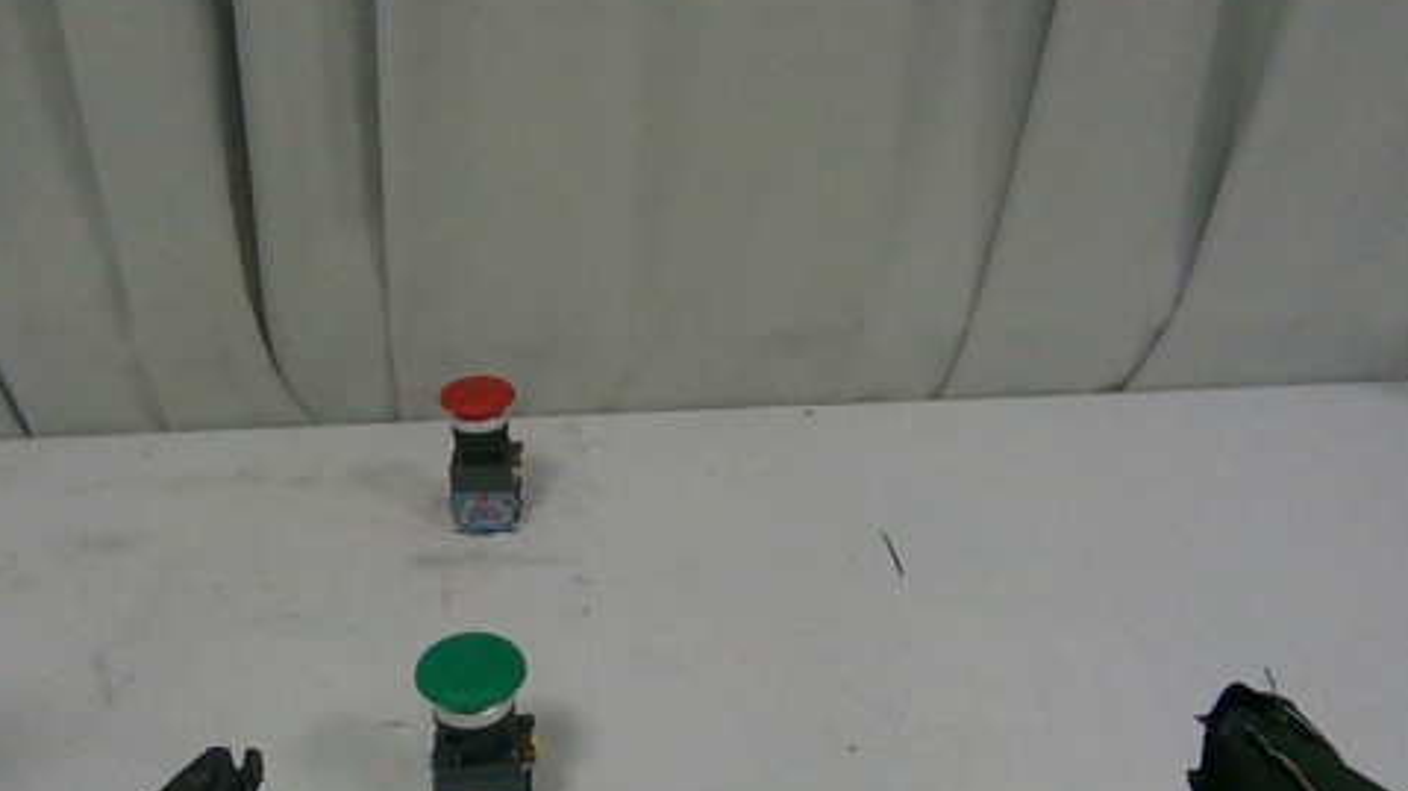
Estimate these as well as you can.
1. Suppose the picture is drawn on a screen starting at its bottom row. Which shows up first, the red-capped button near (474,401) or the green-capped button near (468,674)?
(1) the red-capped button
(2) the green-capped button
2
2. In a depth map where nearer surfaces are rendered brighter, which of the green-capped button near (468,674) or the red-capped button near (474,401) would appear brighter?
(1) the green-capped button
(2) the red-capped button
1
3. Suppose the red-capped button near (474,401) were placed in the green-capped button near (468,674)'s spot. Would it appear smaller in the camera image than it does now?
(1) yes
(2) no
2
4. If this image were split down the middle into two tiles, which tile would hold the red-capped button near (474,401), left or right?
(1) right
(2) left
2
